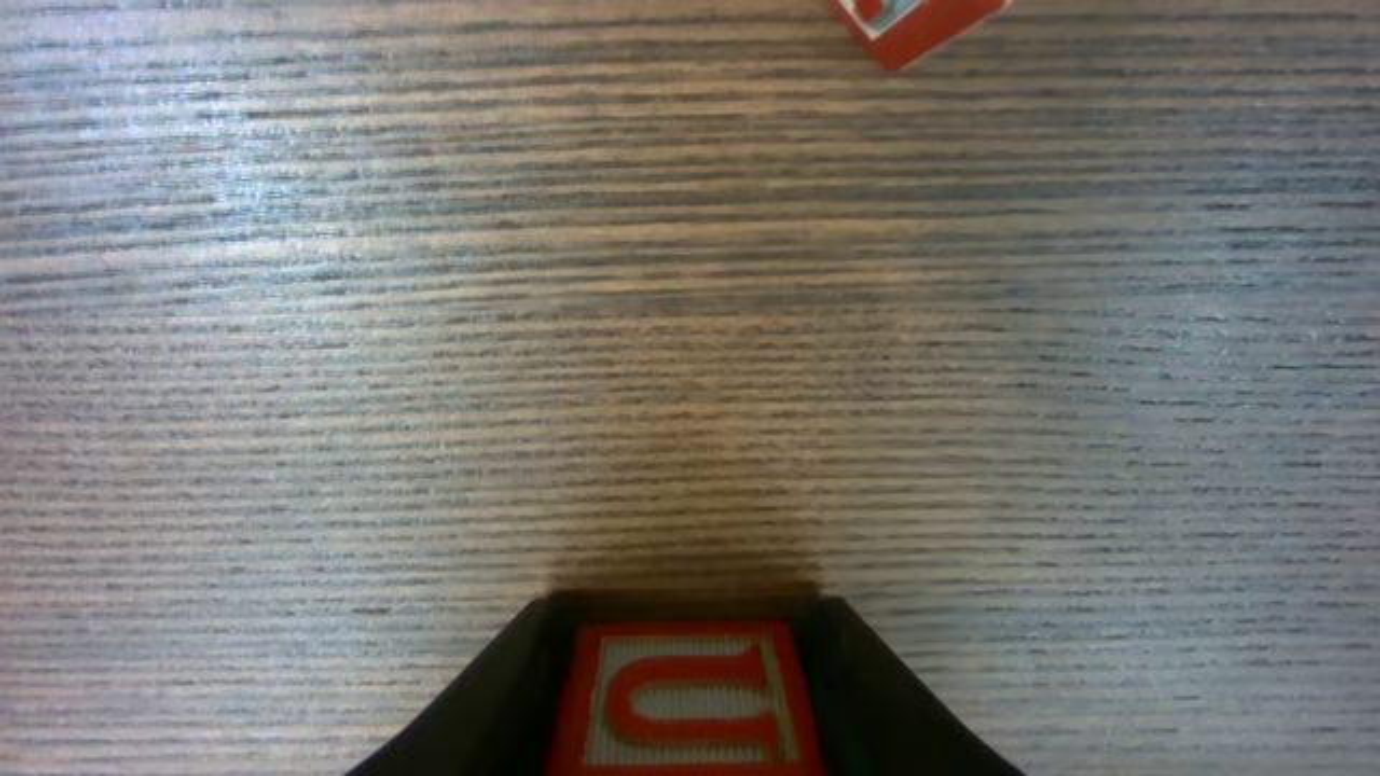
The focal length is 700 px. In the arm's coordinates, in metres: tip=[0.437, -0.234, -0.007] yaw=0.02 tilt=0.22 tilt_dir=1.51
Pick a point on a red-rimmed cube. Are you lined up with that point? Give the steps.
Red-rimmed cube: pixel (686, 699)
Spot straight below the gripper: (683, 637)
Gap right in the picture ≈ 0.001 m
Gap up in the picture ≈ 0.001 m
Picture right, in the arm's axes = (cos(yaw), sin(yaw)) = (cos(0.02), sin(0.02)) = (1.000, 0.020)
Picture up, in the arm's axes = (-sin(yaw), cos(yaw)) = (-0.020, 1.000)
Move = gap right × picture right + gap up × picture up = 0.001 × (1.000, 0.020) + 0.001 × (-0.020, 1.000) = (0.001, 0.001) m
Goal = tip + move = (0.437, -0.234) + (0.001, 0.001) = (0.438, -0.233) m
Length of the move = √(0.001² + 0.001²) = 0.001 m
Lined up (within 0.02 m)? 0.001 < 0.02, so yes
